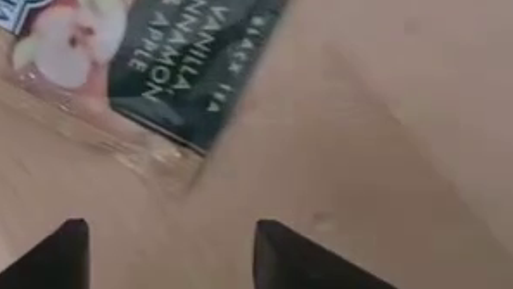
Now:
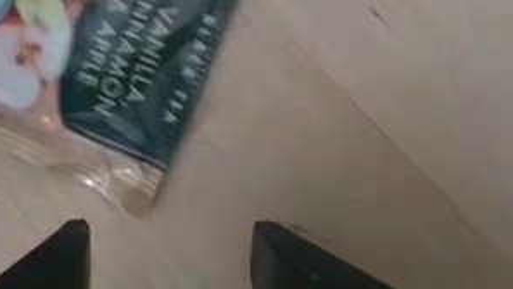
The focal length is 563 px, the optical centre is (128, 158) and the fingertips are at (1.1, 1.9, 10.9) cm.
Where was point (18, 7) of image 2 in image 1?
out of view
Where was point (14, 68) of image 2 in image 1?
[66, 48]
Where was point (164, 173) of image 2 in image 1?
[204, 159]
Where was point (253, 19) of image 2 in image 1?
[298, 23]
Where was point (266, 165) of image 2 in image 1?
[300, 158]
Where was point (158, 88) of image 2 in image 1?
[205, 80]
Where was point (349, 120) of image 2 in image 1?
[379, 122]
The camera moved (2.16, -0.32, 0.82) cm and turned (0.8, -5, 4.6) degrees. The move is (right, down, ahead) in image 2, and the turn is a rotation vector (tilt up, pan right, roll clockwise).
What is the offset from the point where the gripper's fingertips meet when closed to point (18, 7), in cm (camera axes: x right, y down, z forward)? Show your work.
In image 1: out of view, so can't triangulate
Estimated depth ≈ 13.2 cm
Right of the camera = (x − centre x) × depth ÷ focal length = (18 − 128) × 13.2 ÷ 563 = -2.6 cm
Down from the camera = (y − centre y) × depth ÷ focal length = (7 − 158) × 13.2 ÷ 563 = -3.5 cm
From the fingertips = (right, down, depth) − fingertips = (-2.6, -3.5, 13.2) − (1.1, 1.9, 10.9) = (-3.7, -5.4, 2.3) cm
Between the fingers? no
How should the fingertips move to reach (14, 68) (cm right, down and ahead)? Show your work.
In image 1: (66, 48)
Lens distortion: small
Corrected for the turn = (66, 48) rotated by (-0.8, 5, -4.6) degrees = (107, 60)
Parallax in x = 107 − 14 = 93 px
Pixels from centre = 107 − 128 = -21 px
Depth = (focal length × move right − pixels from centre × move ahead) ÷ parallax = (563 × 2.16 − (-21) × 0.82) ÷ 93 = (1216.08 − (-17.22)) ÷ 93 = 1233.3 ÷ 93 = 13.3 cm
Right of the camera = (x − centre x) × depth ÷ focal length = (14 − 128) × 13.3 ÷ 563 = -2.7 cm
Down from the camera = (y − centre y) × depth ÷ focal length = (68 − 158) × 13.3 ÷ 563 = -2.1 cm
From the fingertips = (right, down, depth) − fingertips = (-2.7, -2.1, 13.3) − (1.1, 1.9, 10.9) = (-3.8, -4.0, 2.4) cm
Between the fingers? no
